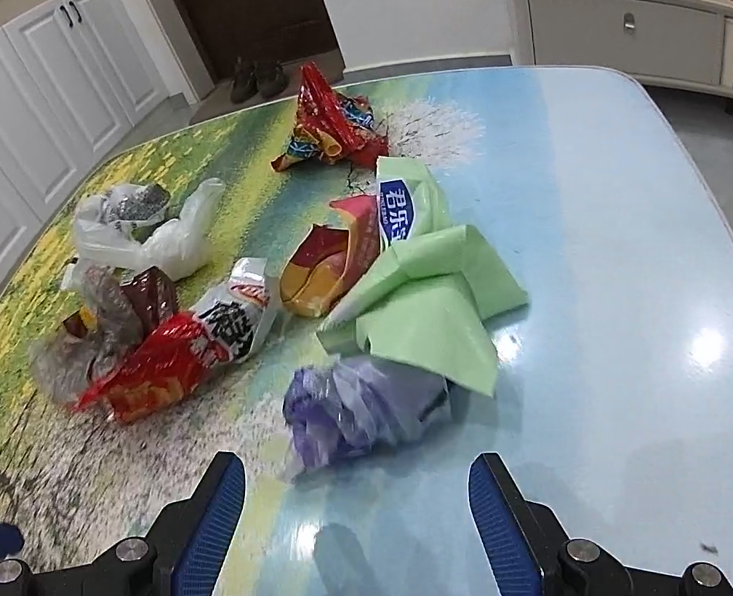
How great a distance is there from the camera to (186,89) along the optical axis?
211.1 centimetres

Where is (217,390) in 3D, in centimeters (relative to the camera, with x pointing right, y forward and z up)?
(-6.6, 18.7, -4.0)

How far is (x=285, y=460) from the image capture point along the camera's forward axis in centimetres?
15.7

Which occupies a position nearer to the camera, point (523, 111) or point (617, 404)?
point (617, 404)

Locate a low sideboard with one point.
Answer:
[710,33]

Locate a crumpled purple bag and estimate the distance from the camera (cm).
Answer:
(362,410), 13.2 cm

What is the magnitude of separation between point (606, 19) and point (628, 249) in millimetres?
1132

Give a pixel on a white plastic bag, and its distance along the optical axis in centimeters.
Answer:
[179, 246], 22.9 centimeters

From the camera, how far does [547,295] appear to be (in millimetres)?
176

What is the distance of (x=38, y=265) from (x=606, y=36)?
4.279 ft

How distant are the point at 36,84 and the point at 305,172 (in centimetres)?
187.6

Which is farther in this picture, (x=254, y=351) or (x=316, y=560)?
(x=254, y=351)

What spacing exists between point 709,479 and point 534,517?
0.082 meters

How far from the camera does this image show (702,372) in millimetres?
133

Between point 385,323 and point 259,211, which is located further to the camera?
point 259,211

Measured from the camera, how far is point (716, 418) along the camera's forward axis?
0.395 ft

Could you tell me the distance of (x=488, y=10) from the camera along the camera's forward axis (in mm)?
1220

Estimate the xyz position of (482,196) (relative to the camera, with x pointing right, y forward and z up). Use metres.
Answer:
(0.061, 0.228, 0.055)

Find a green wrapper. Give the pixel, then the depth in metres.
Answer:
(417, 302), 0.153 metres

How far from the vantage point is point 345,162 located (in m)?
0.285

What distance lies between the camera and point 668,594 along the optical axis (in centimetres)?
5.8
